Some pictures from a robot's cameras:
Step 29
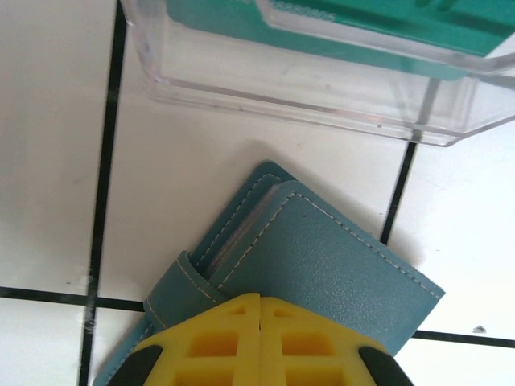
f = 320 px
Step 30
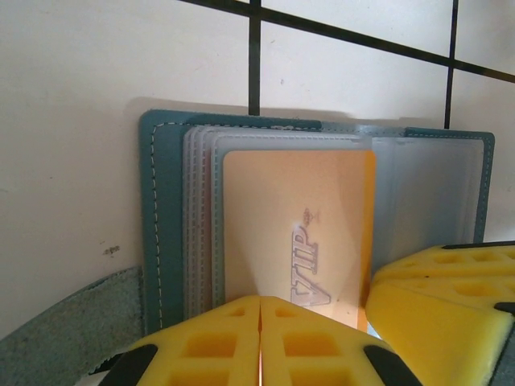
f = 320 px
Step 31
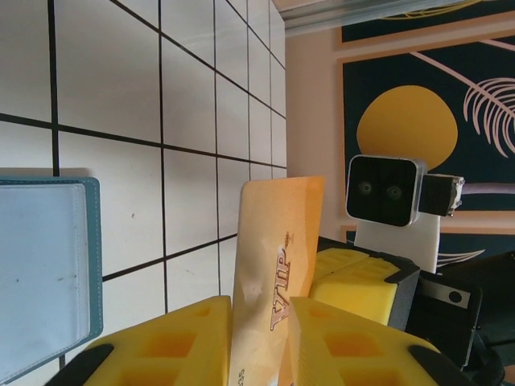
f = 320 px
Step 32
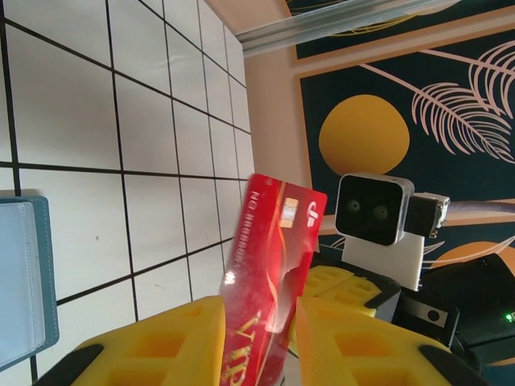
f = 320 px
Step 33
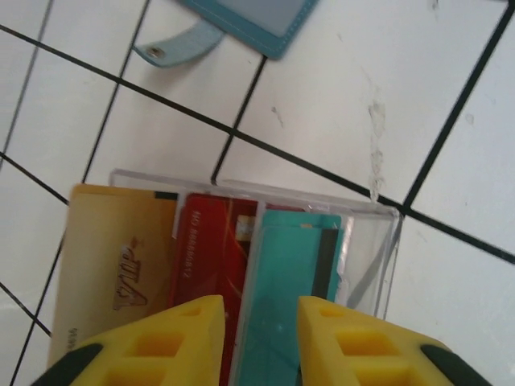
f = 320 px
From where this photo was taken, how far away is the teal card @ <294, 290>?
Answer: ~122 millimetres
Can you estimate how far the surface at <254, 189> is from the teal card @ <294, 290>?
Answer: ~69 millimetres
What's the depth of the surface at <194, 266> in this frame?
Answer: ~124 millimetres
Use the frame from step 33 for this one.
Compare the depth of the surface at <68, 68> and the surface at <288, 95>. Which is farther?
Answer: The surface at <68, 68>
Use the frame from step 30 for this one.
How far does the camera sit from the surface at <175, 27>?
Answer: ~85 millimetres
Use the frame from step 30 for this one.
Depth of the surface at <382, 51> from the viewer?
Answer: ~121 millimetres
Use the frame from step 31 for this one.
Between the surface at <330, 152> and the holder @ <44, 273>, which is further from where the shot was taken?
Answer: The surface at <330, 152>
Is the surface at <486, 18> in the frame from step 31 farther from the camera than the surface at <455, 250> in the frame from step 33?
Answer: Yep
